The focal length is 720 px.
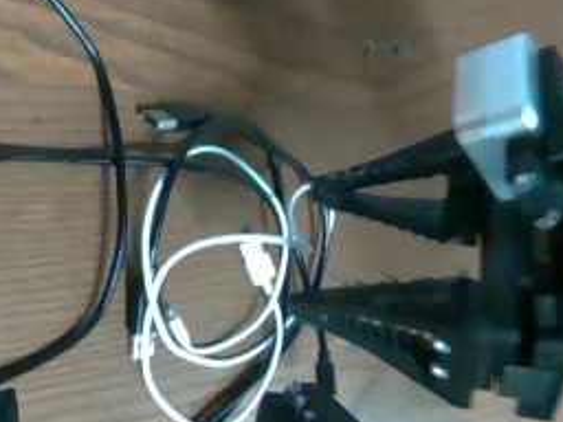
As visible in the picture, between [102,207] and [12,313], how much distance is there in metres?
0.064

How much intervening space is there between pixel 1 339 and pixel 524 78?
0.212 m

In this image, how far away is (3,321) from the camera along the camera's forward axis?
278mm

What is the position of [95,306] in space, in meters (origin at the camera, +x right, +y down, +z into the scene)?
(-0.085, 0.043, 0.317)

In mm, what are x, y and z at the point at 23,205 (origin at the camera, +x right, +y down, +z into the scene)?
(-108, -2, 284)

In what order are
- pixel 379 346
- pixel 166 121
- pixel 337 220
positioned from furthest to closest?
pixel 337 220 → pixel 166 121 → pixel 379 346

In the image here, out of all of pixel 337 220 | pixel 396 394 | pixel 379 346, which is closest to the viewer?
pixel 379 346

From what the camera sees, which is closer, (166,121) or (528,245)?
(528,245)

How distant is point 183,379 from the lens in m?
0.365

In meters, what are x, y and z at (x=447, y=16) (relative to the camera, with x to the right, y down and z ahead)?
(0.128, -0.156, 0.600)

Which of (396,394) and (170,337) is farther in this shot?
(396,394)

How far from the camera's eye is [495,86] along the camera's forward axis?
0.236 metres

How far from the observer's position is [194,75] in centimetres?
36.6

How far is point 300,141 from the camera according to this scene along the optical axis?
0.440m

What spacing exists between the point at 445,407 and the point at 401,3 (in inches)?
12.38

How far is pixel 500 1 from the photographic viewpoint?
2.250ft

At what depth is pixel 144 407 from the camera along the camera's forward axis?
1.125ft

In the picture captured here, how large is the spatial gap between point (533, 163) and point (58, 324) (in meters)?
0.194

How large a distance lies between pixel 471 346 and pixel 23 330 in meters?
0.173

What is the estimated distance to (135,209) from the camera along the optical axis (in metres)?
0.335

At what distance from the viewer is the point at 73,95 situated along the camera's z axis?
0.997 ft

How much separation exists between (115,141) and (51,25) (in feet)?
0.196
